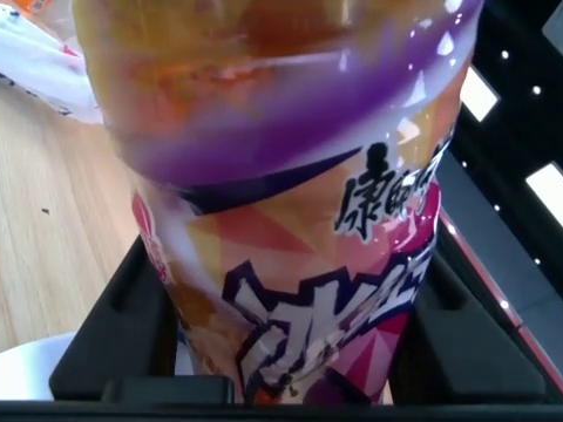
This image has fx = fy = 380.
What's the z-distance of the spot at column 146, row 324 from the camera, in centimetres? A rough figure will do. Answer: Maybe 7 centimetres.
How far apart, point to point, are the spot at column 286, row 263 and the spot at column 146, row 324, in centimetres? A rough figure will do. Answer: Roughly 3 centimetres in a straight line.
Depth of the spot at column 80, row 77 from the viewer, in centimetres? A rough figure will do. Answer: Roughly 27 centimetres.
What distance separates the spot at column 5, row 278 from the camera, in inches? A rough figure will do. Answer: Looks like 7 inches.
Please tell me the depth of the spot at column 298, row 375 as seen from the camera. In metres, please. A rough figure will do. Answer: It's 0.08 metres away.
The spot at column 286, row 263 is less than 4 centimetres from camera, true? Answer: No.
